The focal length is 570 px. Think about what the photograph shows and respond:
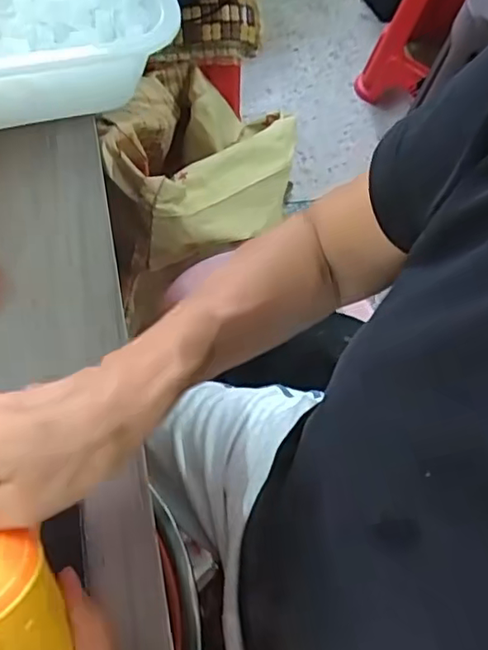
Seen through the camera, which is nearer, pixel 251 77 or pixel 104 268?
pixel 104 268

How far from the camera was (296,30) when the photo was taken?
1.69 metres

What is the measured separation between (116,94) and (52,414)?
0.35 metres

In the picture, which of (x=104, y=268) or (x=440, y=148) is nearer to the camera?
(x=440, y=148)

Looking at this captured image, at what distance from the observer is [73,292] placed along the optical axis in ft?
1.47

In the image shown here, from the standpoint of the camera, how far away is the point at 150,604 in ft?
1.11

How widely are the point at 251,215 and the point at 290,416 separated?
447 mm

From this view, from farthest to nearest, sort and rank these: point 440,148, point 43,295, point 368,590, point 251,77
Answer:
1. point 251,77
2. point 43,295
3. point 440,148
4. point 368,590

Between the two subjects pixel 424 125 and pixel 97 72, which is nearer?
pixel 424 125

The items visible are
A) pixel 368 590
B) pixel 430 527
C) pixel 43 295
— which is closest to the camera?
pixel 430 527

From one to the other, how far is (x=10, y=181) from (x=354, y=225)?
29.3 centimetres

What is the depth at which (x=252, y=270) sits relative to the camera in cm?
35.1

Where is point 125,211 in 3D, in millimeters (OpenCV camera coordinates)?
(-168, -160, 793)

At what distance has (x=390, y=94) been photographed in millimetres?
1579

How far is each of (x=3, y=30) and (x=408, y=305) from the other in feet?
1.31

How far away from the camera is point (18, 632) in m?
0.21

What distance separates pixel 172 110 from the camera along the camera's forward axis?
1.08 meters

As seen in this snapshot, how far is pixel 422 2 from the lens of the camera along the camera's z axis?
1.36 m

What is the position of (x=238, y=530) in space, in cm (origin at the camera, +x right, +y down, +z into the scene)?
(-0.7, 16.4, 46.5)

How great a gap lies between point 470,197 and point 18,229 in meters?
0.34

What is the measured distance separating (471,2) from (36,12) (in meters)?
1.00

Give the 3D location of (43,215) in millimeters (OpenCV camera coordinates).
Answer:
(-170, -93, 466)

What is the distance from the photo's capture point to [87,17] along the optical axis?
465 millimetres
